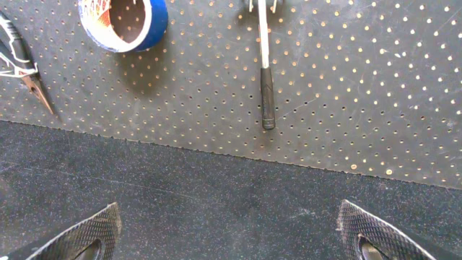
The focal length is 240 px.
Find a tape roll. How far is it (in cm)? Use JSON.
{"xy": [124, 24], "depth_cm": 32.5}
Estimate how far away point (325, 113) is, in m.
0.33
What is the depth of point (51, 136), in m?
0.40
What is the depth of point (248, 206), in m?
0.30
